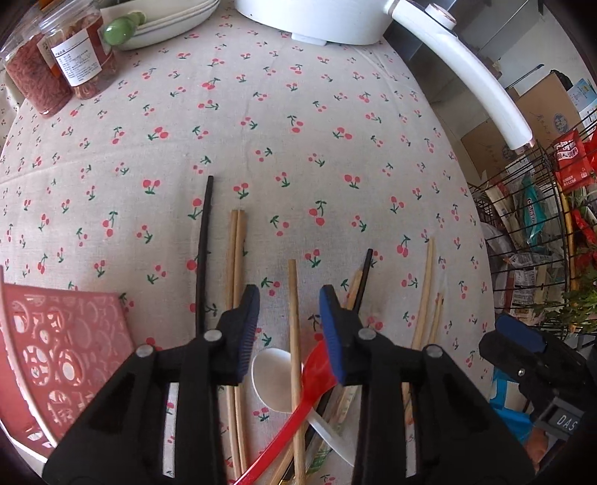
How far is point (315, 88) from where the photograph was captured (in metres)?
0.18

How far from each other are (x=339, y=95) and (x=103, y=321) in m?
0.26

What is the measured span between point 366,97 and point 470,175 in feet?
2.66

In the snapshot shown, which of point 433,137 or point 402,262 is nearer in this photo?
point 402,262

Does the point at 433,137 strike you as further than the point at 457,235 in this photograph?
Yes

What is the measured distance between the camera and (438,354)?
61 millimetres

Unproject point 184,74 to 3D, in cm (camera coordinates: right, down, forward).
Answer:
(-9.7, -15.1, 16.1)

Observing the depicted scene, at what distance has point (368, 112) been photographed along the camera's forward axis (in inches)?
7.52

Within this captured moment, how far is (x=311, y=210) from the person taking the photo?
157mm

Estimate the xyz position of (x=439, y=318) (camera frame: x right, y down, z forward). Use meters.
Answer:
(0.130, 0.073, 0.157)

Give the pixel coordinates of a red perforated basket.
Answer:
[60, 354]

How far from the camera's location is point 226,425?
0.11 metres

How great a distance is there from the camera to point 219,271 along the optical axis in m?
0.14

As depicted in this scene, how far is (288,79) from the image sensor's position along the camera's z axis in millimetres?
181

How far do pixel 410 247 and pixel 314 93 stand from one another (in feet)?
0.53

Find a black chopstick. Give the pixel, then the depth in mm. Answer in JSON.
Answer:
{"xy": [203, 253], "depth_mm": 134}

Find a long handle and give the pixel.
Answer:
[466,63]

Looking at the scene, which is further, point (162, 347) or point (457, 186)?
point (457, 186)

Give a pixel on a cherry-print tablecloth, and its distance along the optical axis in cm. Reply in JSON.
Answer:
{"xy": [298, 130], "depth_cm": 17.0}

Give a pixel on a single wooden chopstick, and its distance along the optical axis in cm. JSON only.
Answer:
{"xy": [295, 335], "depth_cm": 13.1}

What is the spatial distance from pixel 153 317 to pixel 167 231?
0.06 meters

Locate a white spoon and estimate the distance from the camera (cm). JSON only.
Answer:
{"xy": [272, 380], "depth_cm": 11.5}

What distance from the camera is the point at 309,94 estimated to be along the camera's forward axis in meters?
0.18
